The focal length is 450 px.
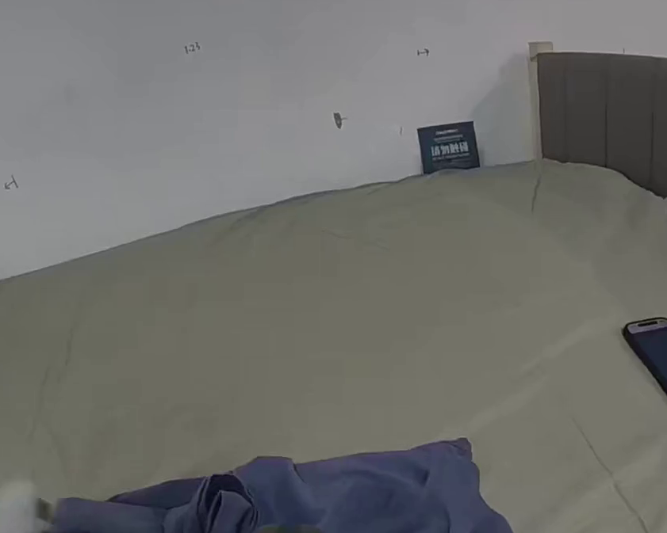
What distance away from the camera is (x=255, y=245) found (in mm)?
918

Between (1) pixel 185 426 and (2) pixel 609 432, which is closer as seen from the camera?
(2) pixel 609 432

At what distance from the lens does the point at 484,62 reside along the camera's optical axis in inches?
47.66

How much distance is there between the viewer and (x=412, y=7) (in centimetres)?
112.6

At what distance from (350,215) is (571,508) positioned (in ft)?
2.515

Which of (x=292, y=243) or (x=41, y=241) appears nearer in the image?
(x=292, y=243)

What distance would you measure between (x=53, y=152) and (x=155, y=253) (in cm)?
50.4

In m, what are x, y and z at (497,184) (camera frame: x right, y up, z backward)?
(0.384, 0.198, -1.016)

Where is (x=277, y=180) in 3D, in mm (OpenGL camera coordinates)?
(-155, 246, -1255)

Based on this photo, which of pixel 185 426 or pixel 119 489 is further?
pixel 185 426

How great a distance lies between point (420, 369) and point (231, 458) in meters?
0.221

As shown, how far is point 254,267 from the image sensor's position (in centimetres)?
80.6

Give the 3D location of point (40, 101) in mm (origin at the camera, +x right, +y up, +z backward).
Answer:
(-801, 496, -1044)

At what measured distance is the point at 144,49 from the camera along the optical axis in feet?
3.464

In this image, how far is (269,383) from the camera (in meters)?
0.491

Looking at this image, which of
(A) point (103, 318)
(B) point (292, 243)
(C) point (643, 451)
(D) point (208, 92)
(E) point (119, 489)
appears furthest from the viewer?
(D) point (208, 92)

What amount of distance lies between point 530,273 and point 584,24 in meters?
1.116

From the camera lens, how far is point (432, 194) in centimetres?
102.6

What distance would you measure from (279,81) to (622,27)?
116.0cm

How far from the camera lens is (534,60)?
1155 millimetres

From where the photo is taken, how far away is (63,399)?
51.1 centimetres

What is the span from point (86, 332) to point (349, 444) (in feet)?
1.733

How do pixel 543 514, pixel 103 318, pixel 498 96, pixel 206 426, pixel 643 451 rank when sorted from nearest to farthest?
pixel 543 514 < pixel 643 451 < pixel 206 426 < pixel 103 318 < pixel 498 96
